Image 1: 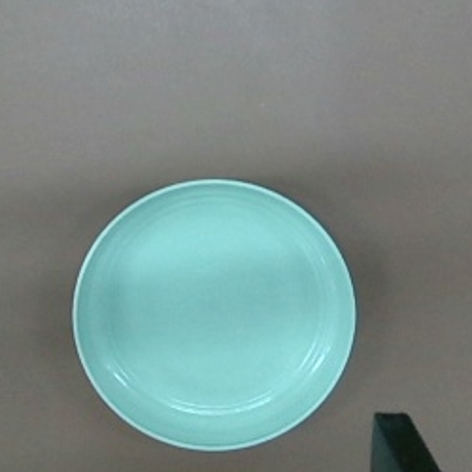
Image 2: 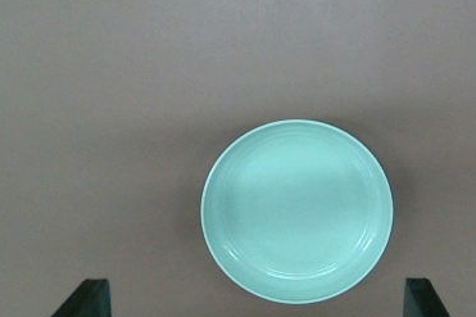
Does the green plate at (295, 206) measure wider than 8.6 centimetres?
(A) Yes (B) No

(A)

